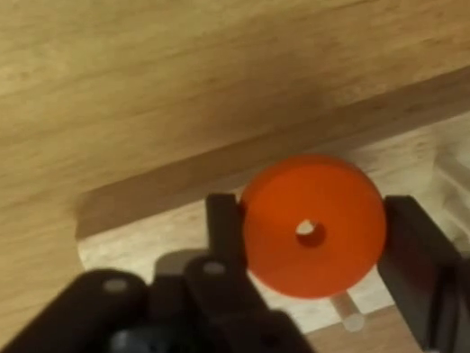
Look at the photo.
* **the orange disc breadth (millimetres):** 35
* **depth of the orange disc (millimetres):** 155
